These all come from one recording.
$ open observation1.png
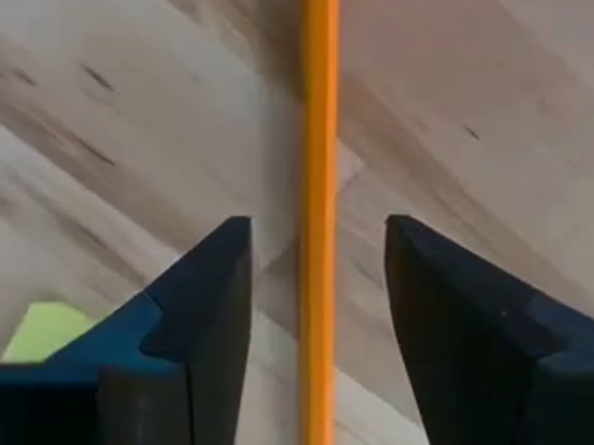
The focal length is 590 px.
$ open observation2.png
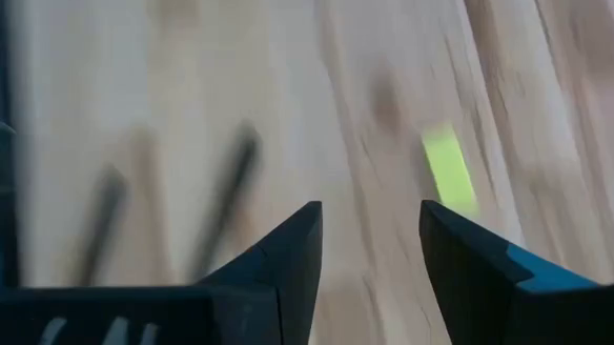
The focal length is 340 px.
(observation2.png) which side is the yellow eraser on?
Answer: right
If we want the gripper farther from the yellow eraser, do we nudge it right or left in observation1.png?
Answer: right
